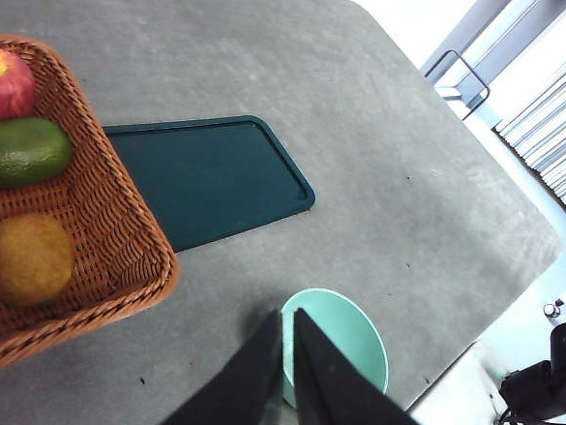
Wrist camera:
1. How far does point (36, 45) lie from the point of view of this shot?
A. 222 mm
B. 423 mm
B. 423 mm
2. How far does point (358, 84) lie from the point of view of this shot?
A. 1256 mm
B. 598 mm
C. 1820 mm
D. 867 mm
D. 867 mm
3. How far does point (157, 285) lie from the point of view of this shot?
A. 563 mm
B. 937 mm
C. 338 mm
C. 338 mm
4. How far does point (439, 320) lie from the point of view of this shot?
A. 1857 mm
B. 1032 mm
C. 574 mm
C. 574 mm
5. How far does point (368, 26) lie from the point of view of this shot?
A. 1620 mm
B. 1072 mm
B. 1072 mm
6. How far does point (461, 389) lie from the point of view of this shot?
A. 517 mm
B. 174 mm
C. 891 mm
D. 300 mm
A. 517 mm
